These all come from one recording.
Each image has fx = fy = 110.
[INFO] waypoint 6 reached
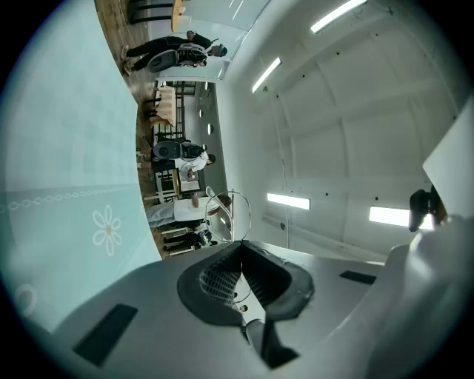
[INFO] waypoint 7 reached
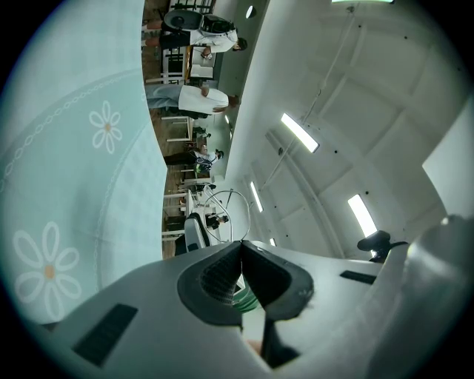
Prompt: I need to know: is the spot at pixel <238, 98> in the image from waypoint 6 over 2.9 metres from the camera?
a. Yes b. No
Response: a. Yes

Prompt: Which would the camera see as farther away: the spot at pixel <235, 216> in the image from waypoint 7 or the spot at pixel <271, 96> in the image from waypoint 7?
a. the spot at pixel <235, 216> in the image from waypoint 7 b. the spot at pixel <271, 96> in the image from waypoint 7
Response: a. the spot at pixel <235, 216> in the image from waypoint 7

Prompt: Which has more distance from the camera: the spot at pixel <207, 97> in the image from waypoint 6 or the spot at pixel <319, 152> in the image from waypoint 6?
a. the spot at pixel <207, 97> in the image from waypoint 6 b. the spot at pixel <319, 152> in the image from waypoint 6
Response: a. the spot at pixel <207, 97> in the image from waypoint 6

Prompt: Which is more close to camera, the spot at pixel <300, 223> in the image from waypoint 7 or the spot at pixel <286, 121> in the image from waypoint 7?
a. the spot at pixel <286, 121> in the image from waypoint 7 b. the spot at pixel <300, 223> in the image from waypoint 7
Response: a. the spot at pixel <286, 121> in the image from waypoint 7

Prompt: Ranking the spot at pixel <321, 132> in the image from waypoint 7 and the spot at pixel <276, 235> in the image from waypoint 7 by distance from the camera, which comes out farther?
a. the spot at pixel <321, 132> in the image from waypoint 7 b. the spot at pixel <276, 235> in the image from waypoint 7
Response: b. the spot at pixel <276, 235> in the image from waypoint 7

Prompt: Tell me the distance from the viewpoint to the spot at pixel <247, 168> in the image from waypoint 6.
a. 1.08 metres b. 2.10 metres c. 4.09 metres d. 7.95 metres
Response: c. 4.09 metres

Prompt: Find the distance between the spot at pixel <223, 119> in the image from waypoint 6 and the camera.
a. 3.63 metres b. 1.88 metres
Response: a. 3.63 metres

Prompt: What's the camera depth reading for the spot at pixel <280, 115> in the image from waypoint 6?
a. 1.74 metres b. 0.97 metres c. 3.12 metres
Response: c. 3.12 metres

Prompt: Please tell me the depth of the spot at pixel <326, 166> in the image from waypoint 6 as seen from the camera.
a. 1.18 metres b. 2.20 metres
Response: b. 2.20 metres

